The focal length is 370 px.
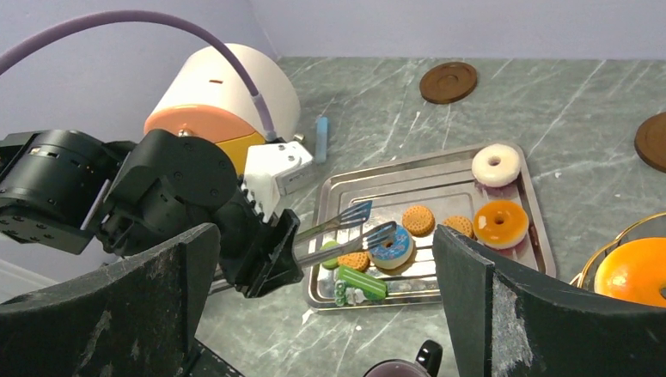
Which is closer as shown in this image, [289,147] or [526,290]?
[526,290]

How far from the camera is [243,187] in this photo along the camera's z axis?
36.2 cm

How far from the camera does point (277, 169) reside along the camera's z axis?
1.067 feet

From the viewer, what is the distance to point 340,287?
50.8 cm

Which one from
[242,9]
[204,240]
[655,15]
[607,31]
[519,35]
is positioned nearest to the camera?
[204,240]

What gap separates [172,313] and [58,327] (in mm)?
45

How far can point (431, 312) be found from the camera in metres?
0.491

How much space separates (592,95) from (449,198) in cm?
28.6

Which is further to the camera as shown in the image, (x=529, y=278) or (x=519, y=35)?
(x=519, y=35)

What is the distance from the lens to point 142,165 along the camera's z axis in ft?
0.782

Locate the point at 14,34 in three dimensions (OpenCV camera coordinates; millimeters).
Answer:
(-538, -259, 631)

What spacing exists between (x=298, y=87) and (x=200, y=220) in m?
0.725

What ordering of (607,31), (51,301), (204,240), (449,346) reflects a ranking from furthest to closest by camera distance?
(607,31) > (449,346) > (204,240) > (51,301)

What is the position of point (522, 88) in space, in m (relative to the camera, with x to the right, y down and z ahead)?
(0.336, -0.178, 0.650)

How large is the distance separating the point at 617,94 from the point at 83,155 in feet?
2.313

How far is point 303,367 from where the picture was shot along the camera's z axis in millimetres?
516

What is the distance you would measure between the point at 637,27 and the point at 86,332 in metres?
0.766

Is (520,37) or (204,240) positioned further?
(520,37)

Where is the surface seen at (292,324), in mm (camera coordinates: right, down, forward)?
(-61, 205, 563)

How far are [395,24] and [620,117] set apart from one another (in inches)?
17.94

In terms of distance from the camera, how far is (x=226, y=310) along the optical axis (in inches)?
24.63

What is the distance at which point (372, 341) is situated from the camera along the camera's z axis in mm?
500

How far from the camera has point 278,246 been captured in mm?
358
